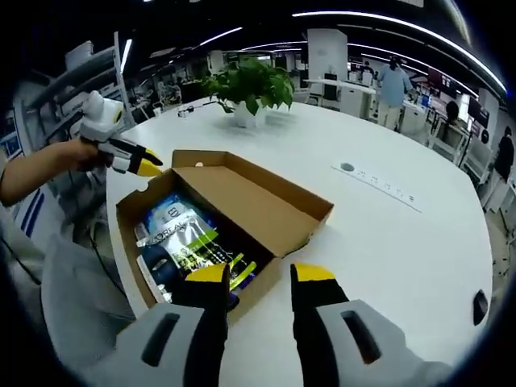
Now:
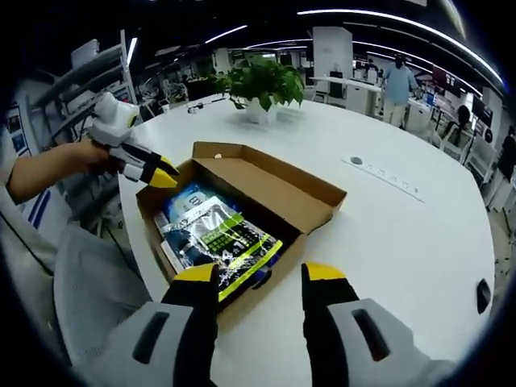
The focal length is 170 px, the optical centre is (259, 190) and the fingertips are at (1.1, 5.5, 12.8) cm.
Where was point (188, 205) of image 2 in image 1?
[166, 217]
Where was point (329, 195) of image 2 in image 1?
[314, 207]
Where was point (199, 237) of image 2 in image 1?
[172, 253]
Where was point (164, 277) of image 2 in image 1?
[140, 293]
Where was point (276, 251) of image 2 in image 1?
[250, 271]
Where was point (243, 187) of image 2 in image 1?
[219, 202]
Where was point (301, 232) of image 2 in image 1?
[275, 256]
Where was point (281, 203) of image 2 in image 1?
[258, 220]
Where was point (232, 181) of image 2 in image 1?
[208, 195]
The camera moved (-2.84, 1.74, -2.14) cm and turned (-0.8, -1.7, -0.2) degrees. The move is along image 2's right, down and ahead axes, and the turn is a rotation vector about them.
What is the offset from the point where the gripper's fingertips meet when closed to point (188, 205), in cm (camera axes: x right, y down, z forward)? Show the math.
Match in image 1: (166, 217)
Lens distortion: too large to triangulate
Depth by eye ≈ 32.1 cm
Right of the camera ≈ -14.2 cm
Down from the camera ≈ 3.1 cm
Offset = (right, down, depth) - fingertips = (-14.2, 3.1, 32.1) - (1.1, 5.5, 12.8) = (-15.3, -2.4, 19.3) cm
Would closing now pinch that exact spot? no
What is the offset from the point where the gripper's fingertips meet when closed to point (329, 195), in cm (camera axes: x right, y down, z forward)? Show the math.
Match in image 1: (314, 207)
Lens distortion: too large to triangulate
Depth by eye ≈ 31.8 cm
Right of the camera ≈ 14.0 cm
Down from the camera ≈ 1.0 cm
Offset = (right, down, depth) - fingertips = (14.0, 1.0, 31.8) - (1.1, 5.5, 12.8) = (12.9, -4.5, 19.0) cm
Would closing now pinch that exact spot? no
